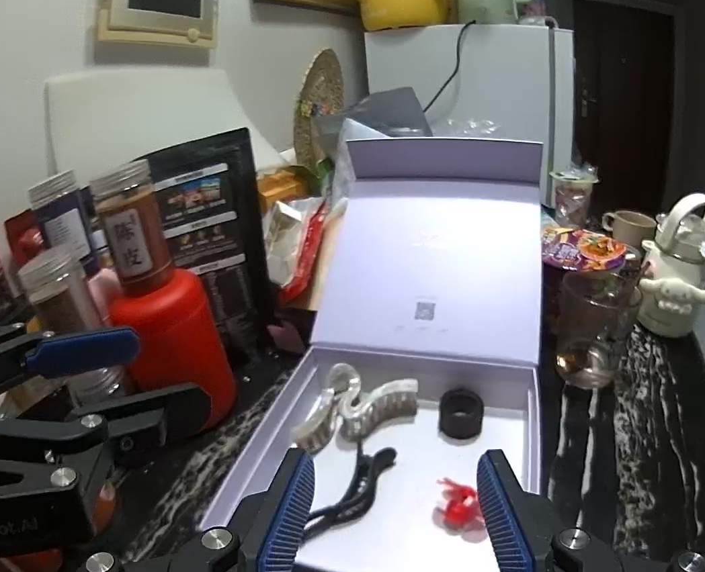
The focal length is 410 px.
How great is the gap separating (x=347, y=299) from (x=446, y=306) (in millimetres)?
101

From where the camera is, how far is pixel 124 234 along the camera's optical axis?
1.067 feet

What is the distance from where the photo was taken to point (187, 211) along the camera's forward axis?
423 mm

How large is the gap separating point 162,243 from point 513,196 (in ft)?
1.200

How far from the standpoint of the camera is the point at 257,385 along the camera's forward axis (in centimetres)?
45.8

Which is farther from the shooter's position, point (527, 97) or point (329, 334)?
point (527, 97)

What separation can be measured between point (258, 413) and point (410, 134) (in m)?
0.422

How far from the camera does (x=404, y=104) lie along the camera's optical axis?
1.836ft

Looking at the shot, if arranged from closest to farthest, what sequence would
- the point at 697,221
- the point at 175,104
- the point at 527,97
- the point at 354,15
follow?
the point at 697,221 < the point at 175,104 < the point at 527,97 < the point at 354,15

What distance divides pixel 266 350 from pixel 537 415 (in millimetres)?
341

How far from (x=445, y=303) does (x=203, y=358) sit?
24.0 cm

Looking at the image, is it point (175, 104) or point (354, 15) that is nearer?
point (175, 104)

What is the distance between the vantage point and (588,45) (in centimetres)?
265.3

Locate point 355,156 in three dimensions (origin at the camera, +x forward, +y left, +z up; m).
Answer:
(0.483, -0.002, 0.156)

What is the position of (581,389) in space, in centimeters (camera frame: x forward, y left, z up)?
(38.1, -24.2, -10.4)

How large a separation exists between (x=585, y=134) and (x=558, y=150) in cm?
284.1

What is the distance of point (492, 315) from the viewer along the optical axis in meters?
0.373

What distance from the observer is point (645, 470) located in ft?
0.895

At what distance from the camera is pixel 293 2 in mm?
745

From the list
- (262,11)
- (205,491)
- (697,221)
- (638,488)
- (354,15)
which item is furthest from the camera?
(354,15)

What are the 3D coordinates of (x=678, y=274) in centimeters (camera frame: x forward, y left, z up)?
(38.5, -38.7, 3.0)

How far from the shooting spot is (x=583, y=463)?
0.297 metres
